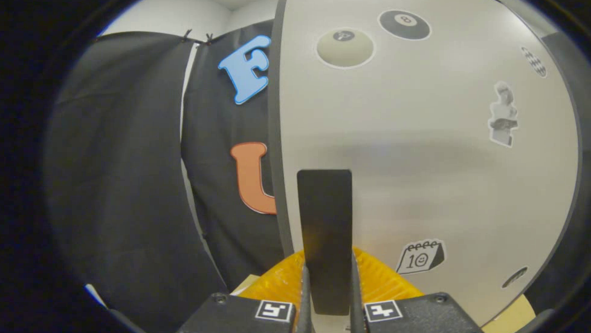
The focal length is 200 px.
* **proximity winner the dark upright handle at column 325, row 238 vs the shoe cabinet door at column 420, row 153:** dark upright handle
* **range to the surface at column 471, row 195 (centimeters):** 11.9
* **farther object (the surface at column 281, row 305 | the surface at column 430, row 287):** surface at column 430, row 287
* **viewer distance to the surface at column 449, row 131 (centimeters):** 12.2
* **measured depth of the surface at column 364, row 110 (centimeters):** 14.7
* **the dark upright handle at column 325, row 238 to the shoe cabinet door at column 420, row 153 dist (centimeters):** 10.7
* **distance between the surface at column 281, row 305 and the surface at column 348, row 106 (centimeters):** 16.1
